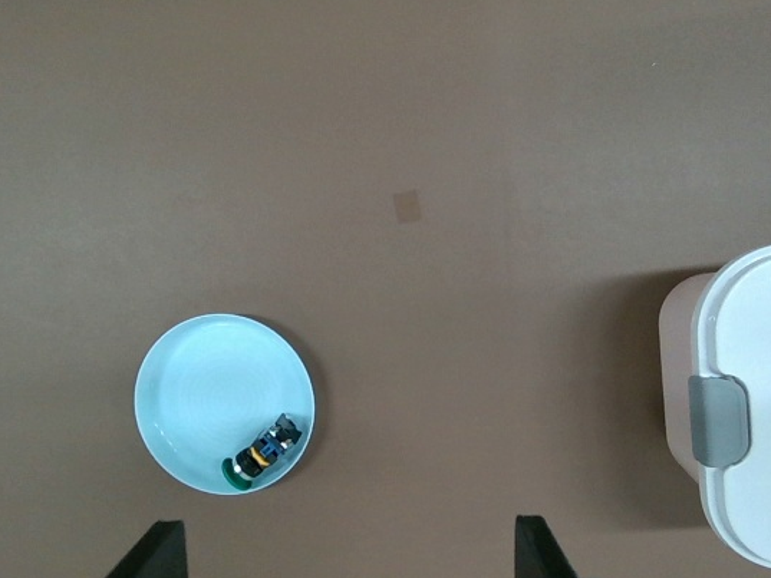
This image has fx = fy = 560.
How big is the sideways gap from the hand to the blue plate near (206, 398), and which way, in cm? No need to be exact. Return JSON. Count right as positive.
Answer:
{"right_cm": -18}
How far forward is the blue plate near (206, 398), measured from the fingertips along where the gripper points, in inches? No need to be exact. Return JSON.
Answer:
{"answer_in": 16}
